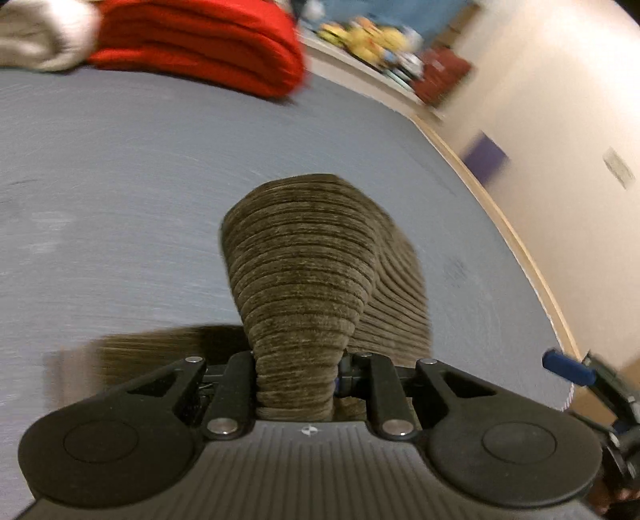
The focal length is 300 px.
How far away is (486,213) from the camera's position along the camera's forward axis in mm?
1002

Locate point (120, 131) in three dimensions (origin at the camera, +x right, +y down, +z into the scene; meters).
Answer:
(-0.311, -0.217, 0.370)

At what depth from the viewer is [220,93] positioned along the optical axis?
598 mm

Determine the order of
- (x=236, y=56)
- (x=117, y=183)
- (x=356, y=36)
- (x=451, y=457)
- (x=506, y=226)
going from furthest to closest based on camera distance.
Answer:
(x=356, y=36) > (x=506, y=226) > (x=236, y=56) > (x=117, y=183) > (x=451, y=457)

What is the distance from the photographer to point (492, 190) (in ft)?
4.416

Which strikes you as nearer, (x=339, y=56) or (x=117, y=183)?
(x=117, y=183)

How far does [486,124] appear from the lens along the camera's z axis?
1358mm

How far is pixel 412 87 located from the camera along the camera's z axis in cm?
134.3

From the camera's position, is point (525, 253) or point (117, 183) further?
point (525, 253)

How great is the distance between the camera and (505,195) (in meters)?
1.266

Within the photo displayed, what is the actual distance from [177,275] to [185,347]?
81 mm

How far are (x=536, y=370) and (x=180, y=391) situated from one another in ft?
2.409

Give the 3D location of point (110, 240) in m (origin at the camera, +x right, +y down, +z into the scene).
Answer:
(-0.215, -0.027, 0.262)

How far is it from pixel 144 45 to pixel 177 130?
1.031 feet

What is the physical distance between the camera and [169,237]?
0.303 meters

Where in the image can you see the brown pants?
(304, 272)

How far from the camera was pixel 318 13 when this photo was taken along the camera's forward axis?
3.100 feet

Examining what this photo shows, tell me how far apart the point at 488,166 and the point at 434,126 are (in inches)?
15.94

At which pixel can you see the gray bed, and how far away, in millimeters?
(120,160), 335 millimeters
